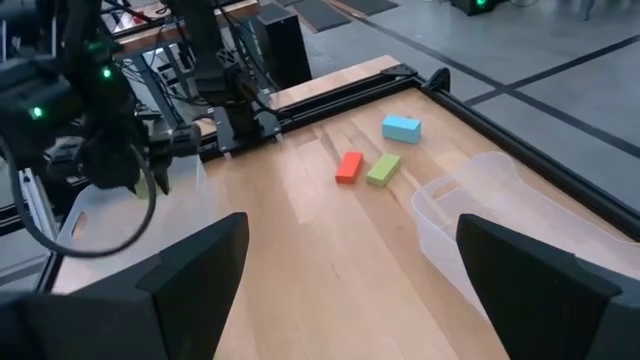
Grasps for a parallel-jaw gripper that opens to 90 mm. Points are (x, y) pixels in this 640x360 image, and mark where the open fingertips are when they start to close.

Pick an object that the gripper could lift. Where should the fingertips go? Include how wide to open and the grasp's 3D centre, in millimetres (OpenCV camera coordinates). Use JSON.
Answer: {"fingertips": [[330, 182], [369, 159]], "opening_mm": 79, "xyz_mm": [51, -10, 522]}

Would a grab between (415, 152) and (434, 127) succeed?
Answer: No

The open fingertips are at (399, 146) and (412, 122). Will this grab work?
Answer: Yes

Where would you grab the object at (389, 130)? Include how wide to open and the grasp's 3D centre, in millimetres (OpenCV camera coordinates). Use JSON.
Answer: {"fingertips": [[379, 132], [423, 136]], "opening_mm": 78, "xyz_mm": [144, -74, 560]}

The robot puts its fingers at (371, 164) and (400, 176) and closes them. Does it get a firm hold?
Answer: Yes

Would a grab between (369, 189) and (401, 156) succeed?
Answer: Yes

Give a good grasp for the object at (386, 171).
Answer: [[370, 167], [399, 176]]

